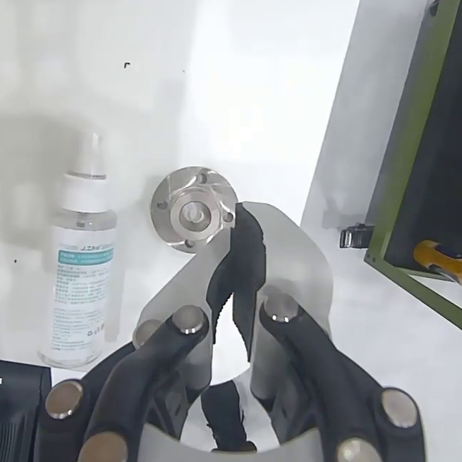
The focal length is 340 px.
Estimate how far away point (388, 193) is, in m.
0.786
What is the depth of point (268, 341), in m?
0.084
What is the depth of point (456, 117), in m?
0.701
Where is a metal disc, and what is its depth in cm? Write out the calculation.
Location: (193, 214)
Endpoints: (156, 232), (226, 180)
Size in pixels = √((226 − 156)² + (232 − 180)²) = 87 px
Actual size ≈ 5.4 cm
Distance = focal length × actual size / size in pixels = 340 × 5.4 / 87 = 21.1 cm
